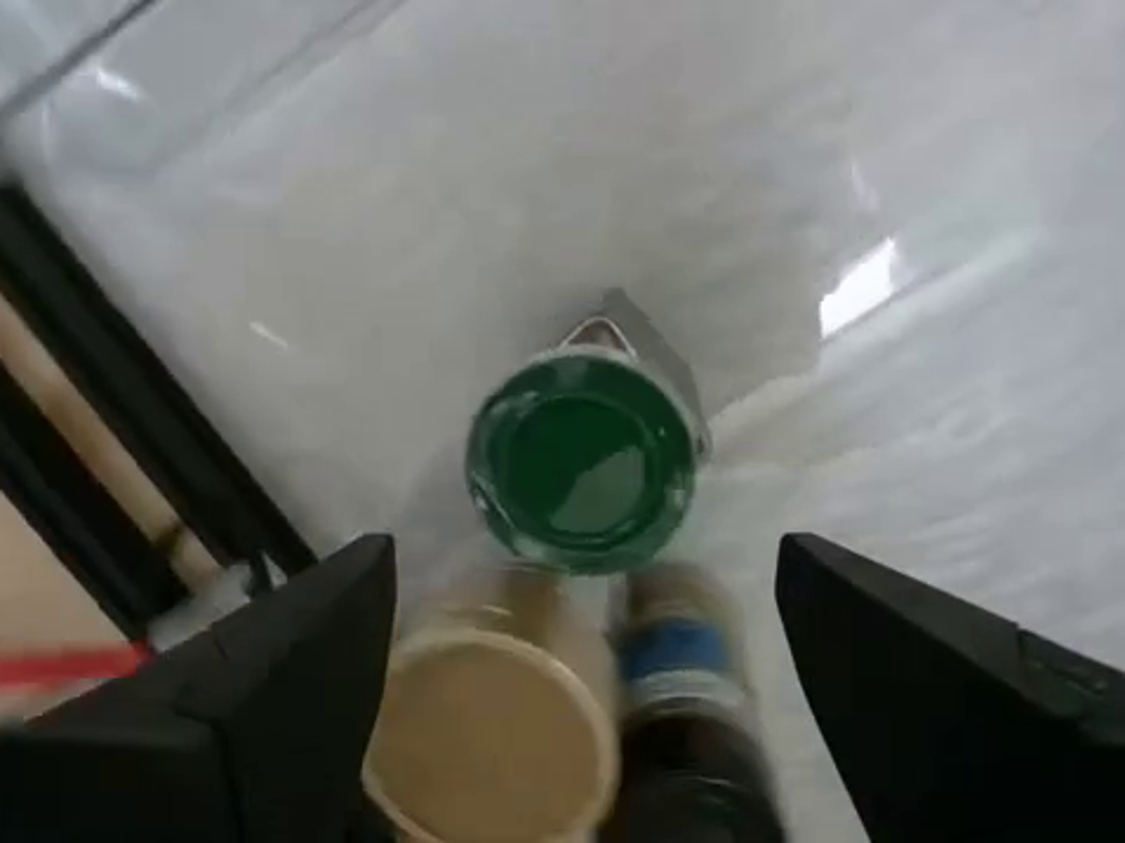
[request] Would the green jar near (584, 462) be too wide for fingers opened to 8 cm?
[reply] no
[request] I need the dark-lidded jar near (695, 709) at the tan jar near (493, 735). Do I move it left or right in the picture?
[reply] left
[request] The green jar near (584, 462) doesn't move. Which direction in the frame, up or down, does the tan jar near (493, 735) have to travel to reach it?
[reply] up
[request] Image question: is the green jar near (584, 462) up or down from the dark-lidded jar near (695, 709)?
[reply] up
